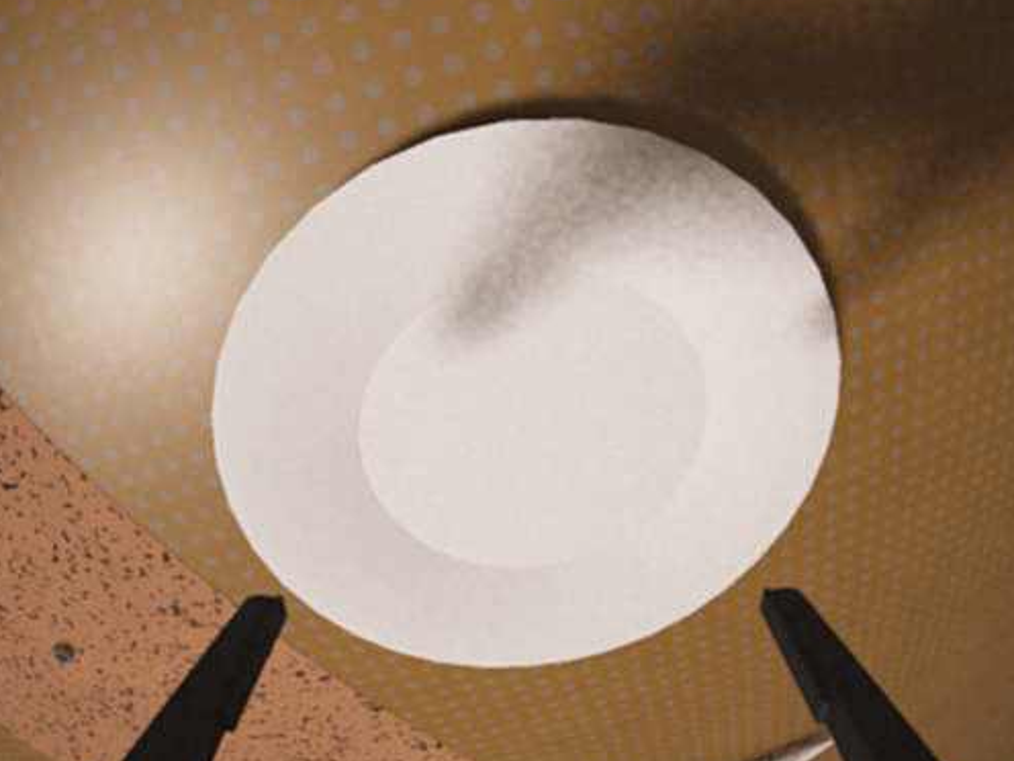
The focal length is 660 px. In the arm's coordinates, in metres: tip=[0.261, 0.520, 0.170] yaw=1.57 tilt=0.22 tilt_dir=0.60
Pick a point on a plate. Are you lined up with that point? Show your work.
Plate: pixel (526, 393)
Where the gripper would land: (484, 394)
Gap right in the picture ≈ 0.013 m
Gap up in the picture ≈ -0.001 m
Picture right, in the arm's axes = (cos(yaw), sin(yaw)) = (cos(1.57), sin(1.57)) = (0.001, 1.000)
Picture up, in the arm's axes = (-sin(yaw), cos(yaw)) = (-1.000, 0.001)
Move = gap right * picture right + gap up * picture up = 0.013 * (0.001, 1.000) + (-0.001) * (-1.000, 0.001) = (0.001, 0.013) m
Target = tip + move = (0.261, 0.520) + (0.001, 0.013) = (0.262, 0.533) m
Distance to move = sqrt(0.001^2 + 0.013^2) = 0.013 m
Lined up (within 0.02 m)? 0.013 < 0.02, so yes
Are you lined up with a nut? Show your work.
Nut: pixel (62, 653)
Where the gripper would land: (484, 394)
Gap right in the picture ≈ -0.200 m
Gap up in the picture ≈ -0.121 m
Picture right, in the arm's axes = (cos(yaw), sin(yaw)) = (cos(1.57), sin(1.57)) = (0.001, 1.000)
Picture up, in the arm's axes = (-sin(yaw), cos(yaw)) = (-1.000, 0.001)
Move = gap right * picture right + gap up * picture up = -0.200 * (0.001, 1.000) + (-0.121) * (-1.000, 0.001) = (0.121, -0.200) m
Target = tip + move = (0.261, 0.520) + (0.121, -0.200) = (0.382, 0.320) m
Distance to move = sqrt(0.121^2 + (-0.200)^2) = 0.234 m
Lined up (within 0.02 m)? 0.234 >= 0.02, so no
